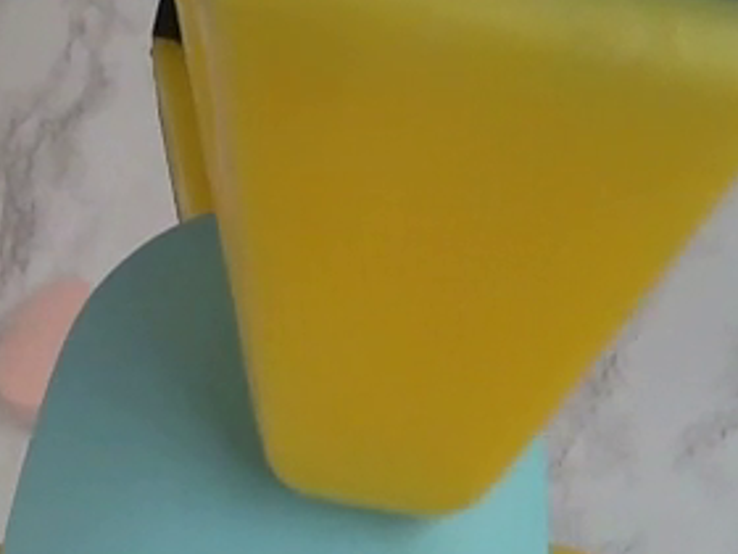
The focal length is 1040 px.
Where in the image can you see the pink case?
[38, 357]

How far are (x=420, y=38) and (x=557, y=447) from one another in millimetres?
367

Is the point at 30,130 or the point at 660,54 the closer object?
the point at 660,54

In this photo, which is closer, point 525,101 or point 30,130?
point 525,101

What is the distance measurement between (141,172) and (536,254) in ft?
1.43

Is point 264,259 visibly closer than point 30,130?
Yes

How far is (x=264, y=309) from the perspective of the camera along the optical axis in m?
0.06

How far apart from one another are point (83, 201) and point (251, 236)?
42.4cm

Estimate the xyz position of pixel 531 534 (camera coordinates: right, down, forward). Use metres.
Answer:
(0.012, 0.019, 0.077)

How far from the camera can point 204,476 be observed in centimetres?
7.5

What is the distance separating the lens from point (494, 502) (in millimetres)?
76

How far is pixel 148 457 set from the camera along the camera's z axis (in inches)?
2.99

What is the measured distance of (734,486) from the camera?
394mm

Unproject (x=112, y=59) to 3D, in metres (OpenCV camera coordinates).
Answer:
(-0.132, -0.111, 0.520)

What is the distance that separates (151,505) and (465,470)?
2.3 centimetres

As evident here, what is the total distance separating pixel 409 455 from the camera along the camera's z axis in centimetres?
6.6

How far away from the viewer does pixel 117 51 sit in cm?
52.3

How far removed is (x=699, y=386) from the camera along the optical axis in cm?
41.9
